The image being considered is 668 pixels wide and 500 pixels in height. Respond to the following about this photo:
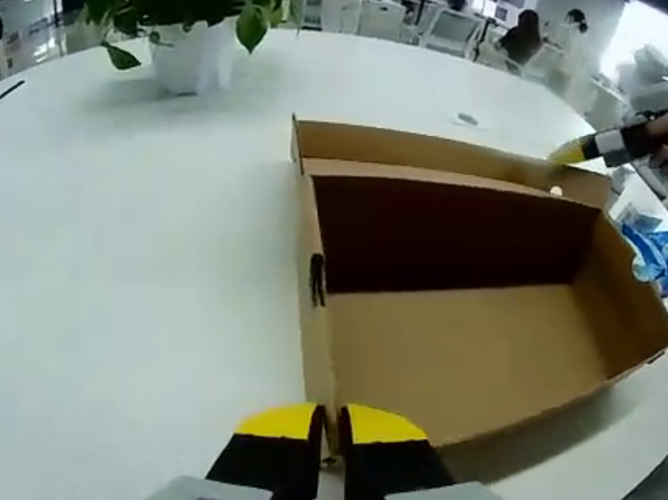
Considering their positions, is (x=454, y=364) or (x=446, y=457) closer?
(x=446, y=457)

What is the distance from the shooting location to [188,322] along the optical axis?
216 mm

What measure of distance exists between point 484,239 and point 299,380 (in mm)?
173

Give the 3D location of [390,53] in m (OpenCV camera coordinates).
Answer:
(0.153, -0.534, 0.775)

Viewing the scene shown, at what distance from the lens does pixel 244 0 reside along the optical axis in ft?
1.166

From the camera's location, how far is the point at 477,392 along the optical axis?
202 millimetres

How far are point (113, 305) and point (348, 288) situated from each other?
18.6 centimetres

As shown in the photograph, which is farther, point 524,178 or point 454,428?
point 524,178

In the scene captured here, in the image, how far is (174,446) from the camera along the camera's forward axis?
158 mm

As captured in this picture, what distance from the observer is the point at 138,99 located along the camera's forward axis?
44.3 centimetres

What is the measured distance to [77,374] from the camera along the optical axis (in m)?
0.170

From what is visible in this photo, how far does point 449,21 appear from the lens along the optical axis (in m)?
1.952

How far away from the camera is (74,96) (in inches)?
17.92

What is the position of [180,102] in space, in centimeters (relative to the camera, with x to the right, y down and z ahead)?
(-23.9, -23.1, 43.8)

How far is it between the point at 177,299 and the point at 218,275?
0.037 m

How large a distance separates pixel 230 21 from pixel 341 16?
2.399m

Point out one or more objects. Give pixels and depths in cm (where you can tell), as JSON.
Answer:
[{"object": "blue soft wipes pack", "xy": [654, 253]}, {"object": "round white table", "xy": [52, 282], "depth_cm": 21.1}, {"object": "open brown cardboard shoe box", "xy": [474, 346], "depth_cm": 23.0}]

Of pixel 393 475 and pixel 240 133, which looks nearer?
pixel 393 475
